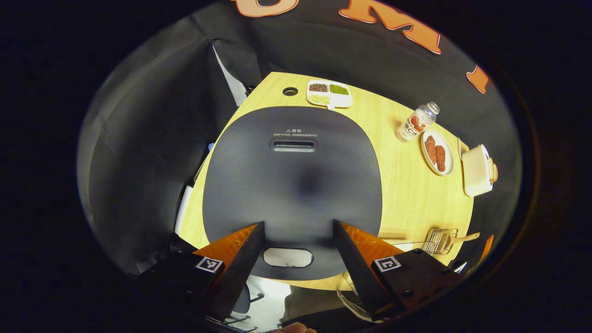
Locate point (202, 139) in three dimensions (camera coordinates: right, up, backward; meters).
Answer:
(-0.643, 0.231, -0.852)

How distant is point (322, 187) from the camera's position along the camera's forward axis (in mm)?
171

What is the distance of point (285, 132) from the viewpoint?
0.649 feet

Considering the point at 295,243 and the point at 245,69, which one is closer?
the point at 295,243

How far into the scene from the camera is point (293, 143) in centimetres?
19.5

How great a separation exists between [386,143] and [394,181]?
0.440ft

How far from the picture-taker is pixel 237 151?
18.8 cm

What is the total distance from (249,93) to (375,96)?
34.17 inches

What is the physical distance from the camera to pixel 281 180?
0.571 ft

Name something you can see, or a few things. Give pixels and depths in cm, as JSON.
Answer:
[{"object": "rice cooker", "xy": [292, 184], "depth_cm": 17.2}, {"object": "pale oval release button", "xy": [287, 258], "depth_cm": 14.3}]

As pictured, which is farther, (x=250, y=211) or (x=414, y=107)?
(x=414, y=107)

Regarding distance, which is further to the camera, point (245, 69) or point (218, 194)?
point (245, 69)

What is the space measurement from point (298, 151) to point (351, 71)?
53.9 centimetres

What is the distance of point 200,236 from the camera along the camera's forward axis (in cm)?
32.0

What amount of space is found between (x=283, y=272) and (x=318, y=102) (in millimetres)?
505

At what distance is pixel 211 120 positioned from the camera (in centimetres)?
86.9

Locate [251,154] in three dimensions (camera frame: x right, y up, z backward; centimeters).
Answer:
(-5.8, 2.1, -18.6)

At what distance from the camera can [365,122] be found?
411 mm
